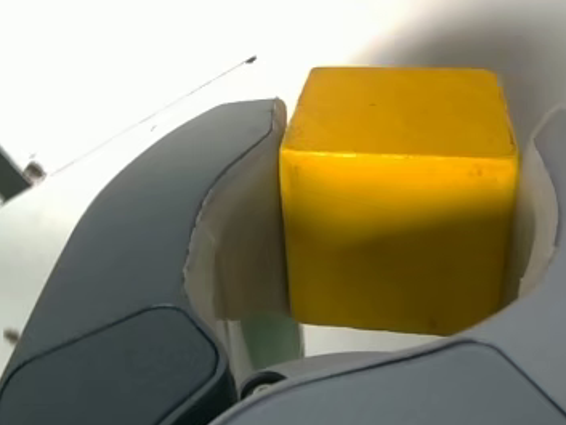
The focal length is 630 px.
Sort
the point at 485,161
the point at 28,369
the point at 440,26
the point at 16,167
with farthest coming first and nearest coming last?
1. the point at 16,167
2. the point at 440,26
3. the point at 485,161
4. the point at 28,369

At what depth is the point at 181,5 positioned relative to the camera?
225 millimetres

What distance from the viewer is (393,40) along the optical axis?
0.222 metres

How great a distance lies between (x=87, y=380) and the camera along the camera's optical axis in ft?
0.228

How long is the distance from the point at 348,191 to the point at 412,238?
1.4 centimetres

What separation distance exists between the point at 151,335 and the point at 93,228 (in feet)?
0.078

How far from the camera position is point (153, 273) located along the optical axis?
0.081 metres

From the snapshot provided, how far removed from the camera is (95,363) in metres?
0.071

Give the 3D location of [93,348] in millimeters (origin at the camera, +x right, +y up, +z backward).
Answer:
(-22, -15, -73)

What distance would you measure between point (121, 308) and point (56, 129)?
0.203 metres

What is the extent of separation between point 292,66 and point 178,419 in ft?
0.603

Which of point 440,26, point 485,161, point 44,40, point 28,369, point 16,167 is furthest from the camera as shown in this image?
point 16,167

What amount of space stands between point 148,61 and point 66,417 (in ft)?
0.630

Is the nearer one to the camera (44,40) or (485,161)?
(485,161)

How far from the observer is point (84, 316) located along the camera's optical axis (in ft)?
0.252

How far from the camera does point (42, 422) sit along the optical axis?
2.60 inches

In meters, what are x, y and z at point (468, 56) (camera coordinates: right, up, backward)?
(0.067, 0.056, -0.221)

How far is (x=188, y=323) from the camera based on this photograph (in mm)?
74

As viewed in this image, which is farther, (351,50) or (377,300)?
(351,50)

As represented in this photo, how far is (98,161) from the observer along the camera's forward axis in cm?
26.5

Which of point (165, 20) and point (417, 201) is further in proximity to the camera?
point (165, 20)

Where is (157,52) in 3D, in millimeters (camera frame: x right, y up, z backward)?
(-48, 62, -236)

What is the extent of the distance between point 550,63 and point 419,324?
0.144m
